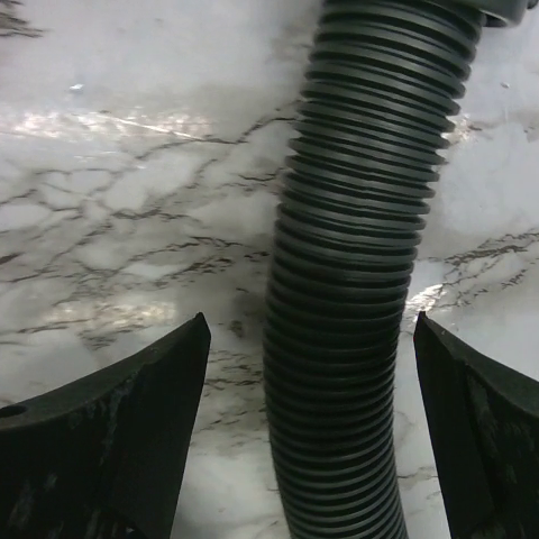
Looking down the gripper's axis, how far ahead of the tips is the hose at (389, 67)? Answer: Only counting the approach direction, the hose at (389, 67) is forward of the fingertip plane by 31 millimetres.
Is the hose at (389, 67) left or right of the robot hand? Answer: For alignment with the hose at (389, 67), the direction of travel is right.
